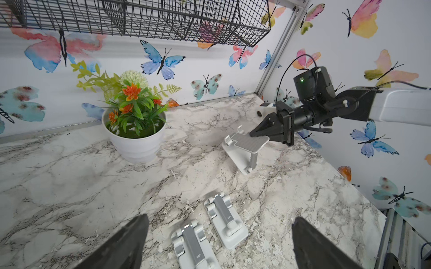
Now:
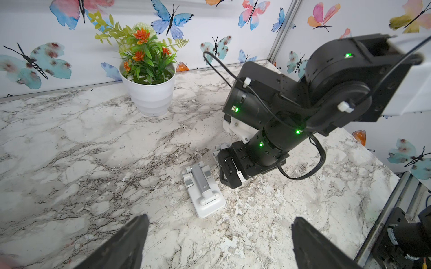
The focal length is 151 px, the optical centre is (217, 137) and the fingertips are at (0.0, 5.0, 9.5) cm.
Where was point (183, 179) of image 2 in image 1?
[173, 245]
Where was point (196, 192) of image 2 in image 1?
[188, 261]
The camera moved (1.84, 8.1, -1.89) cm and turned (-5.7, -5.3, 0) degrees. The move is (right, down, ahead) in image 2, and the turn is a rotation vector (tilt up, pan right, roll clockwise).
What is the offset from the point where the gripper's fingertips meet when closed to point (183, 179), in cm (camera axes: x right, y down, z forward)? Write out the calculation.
Same point in image 1: (173, 245)
Lens distortion: small, but non-square pixels can throw off triangulation
Depth by eye: about 34.3 cm
Right of the camera: about -7.7 cm
Down from the camera: about 9.1 cm
Offset = (right, down, depth) - fingertips = (-7.7, 9.1, 34.3) - (0.0, 5.0, 9.5) = (-7.7, 4.1, 24.8) cm
If I closed now, would that point be between the fingertips? no
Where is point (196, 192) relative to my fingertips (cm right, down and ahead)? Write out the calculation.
Same point in image 1: (188, 261)
Lens distortion: small
With the camera's turn undone = (188, 261) rotated by (5.7, 5.3, 0) degrees = (204, 236)
Parallax in y = 236 - 192 = 44 px
Pixels from centre = 236 - 137 = 99 px
Depth = (focal length * move down - pixels from centre * move ahead) / parallax = (151 * 8.1 - 99 * (-1.89)) / 44 = (1223.1 - (-187.11)) / 44 = 1410.21 / 44 = 32.1 cm
Right of the camera: about -4.4 cm
Down from the camera: about 10.9 cm
Offset = (right, down, depth) - fingertips = (-4.4, 10.9, 32.1) - (0.0, 5.0, 9.5) = (-4.4, 5.9, 22.6) cm
If I closed now, would that point be between the fingertips? no
